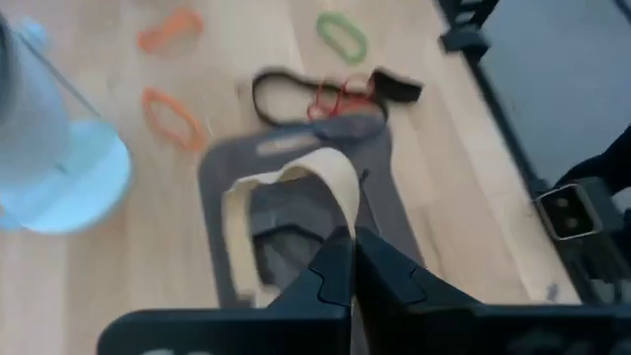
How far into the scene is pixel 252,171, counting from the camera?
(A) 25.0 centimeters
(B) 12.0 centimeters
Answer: (A)
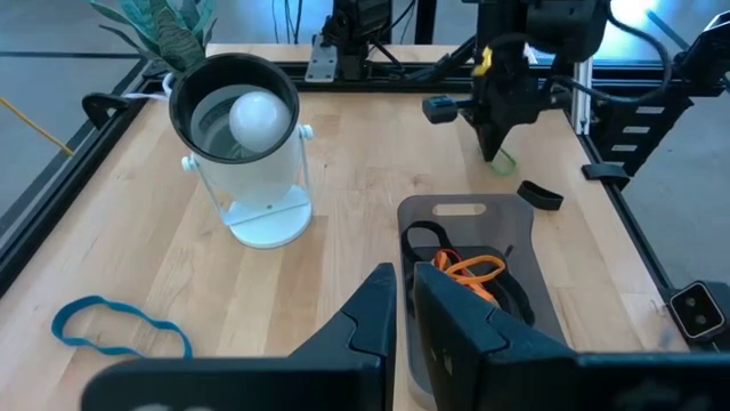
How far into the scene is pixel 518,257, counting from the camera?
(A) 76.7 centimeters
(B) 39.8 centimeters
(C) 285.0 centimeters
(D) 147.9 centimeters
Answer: (B)
